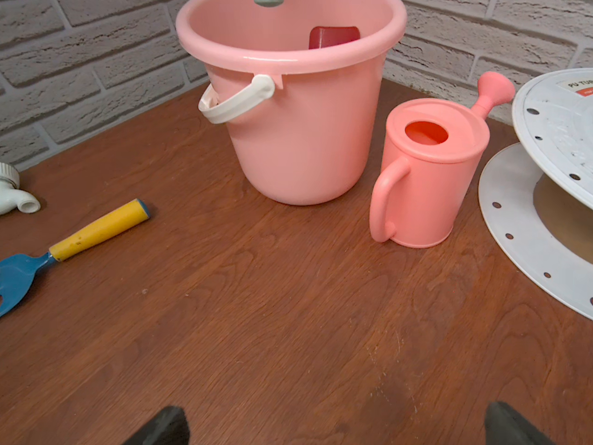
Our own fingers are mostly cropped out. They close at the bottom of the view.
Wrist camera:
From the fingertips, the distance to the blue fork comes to 42 cm.
